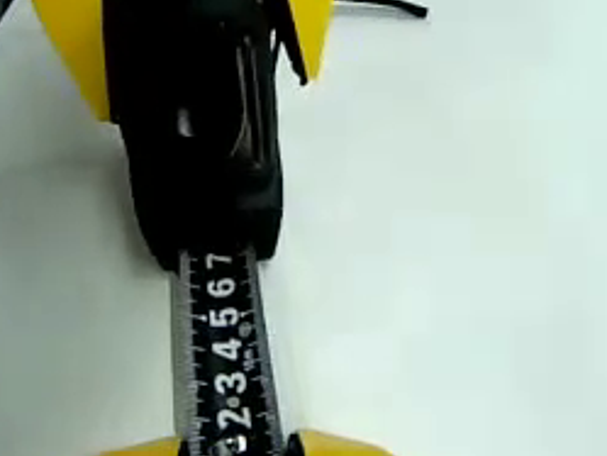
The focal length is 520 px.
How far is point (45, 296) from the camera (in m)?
0.16
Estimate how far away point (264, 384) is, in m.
0.12
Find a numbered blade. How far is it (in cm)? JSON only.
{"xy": [227, 403], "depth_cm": 12.1}
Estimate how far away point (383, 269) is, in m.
0.16
